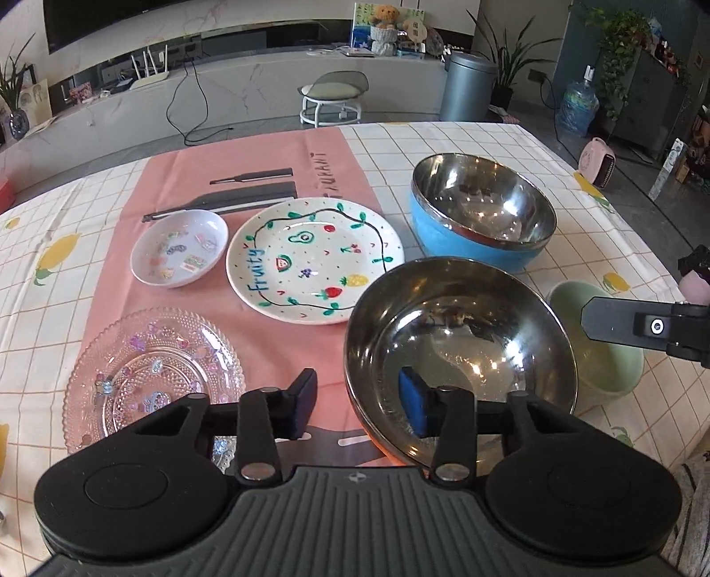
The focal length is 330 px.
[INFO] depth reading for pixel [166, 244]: 281 millimeters
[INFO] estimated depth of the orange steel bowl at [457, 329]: 192 millimeters
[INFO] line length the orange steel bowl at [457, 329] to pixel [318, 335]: 99 millimeters
